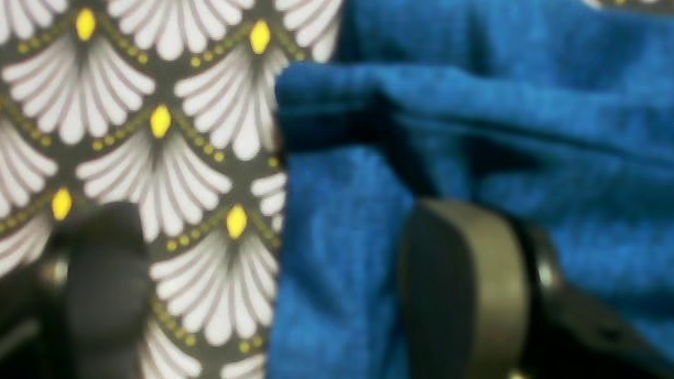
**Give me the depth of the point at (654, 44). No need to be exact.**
Maybe 5 in.

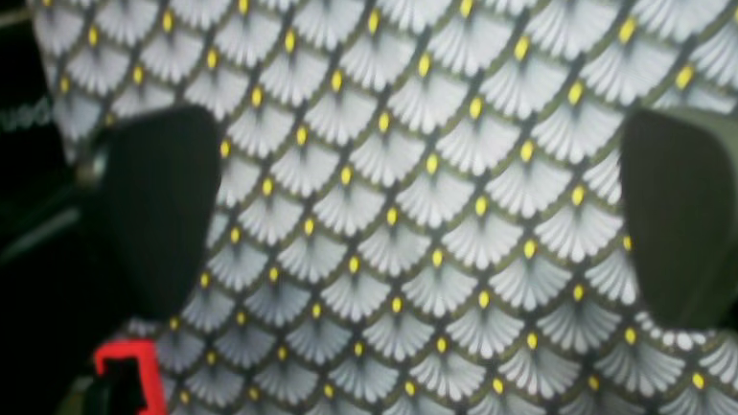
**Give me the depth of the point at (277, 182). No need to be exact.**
Maybe 10 in.

